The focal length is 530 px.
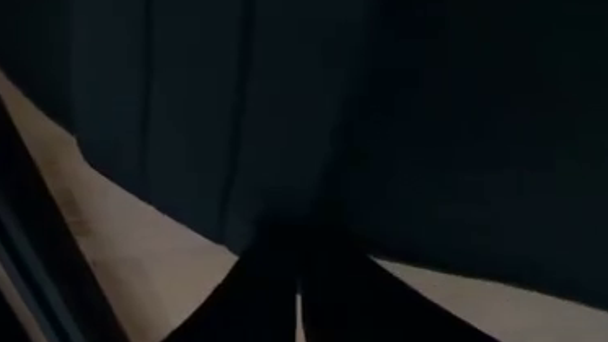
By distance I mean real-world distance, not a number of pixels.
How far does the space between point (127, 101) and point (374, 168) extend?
0.069m

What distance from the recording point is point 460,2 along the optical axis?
4.68 inches

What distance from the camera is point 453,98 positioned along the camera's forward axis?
12.8 cm

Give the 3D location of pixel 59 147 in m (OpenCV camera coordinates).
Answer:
(-0.082, -0.008, 0.168)

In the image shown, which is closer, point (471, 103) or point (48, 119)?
point (471, 103)

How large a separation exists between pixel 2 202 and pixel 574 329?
0.184m

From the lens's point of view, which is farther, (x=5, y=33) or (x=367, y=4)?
(x=5, y=33)

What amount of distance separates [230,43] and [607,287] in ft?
0.374

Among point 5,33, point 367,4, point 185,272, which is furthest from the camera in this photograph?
point 185,272

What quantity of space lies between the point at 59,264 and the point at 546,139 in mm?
163

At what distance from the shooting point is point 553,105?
0.126m

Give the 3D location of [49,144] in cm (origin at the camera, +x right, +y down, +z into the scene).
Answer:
(-8.5, -0.9, 16.9)

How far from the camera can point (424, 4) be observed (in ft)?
0.392

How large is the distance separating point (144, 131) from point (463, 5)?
0.288 feet

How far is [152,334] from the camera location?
8.14 inches

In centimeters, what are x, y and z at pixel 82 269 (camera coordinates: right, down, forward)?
(-8.4, 3.8, 19.3)

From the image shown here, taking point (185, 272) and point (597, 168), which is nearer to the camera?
point (597, 168)

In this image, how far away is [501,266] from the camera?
0.477ft

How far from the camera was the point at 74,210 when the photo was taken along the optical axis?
18.2 cm

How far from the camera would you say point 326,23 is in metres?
0.122

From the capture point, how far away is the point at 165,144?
14.5 cm

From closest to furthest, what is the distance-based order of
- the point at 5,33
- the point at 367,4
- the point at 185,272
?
the point at 367,4
the point at 5,33
the point at 185,272

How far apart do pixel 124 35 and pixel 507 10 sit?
92mm
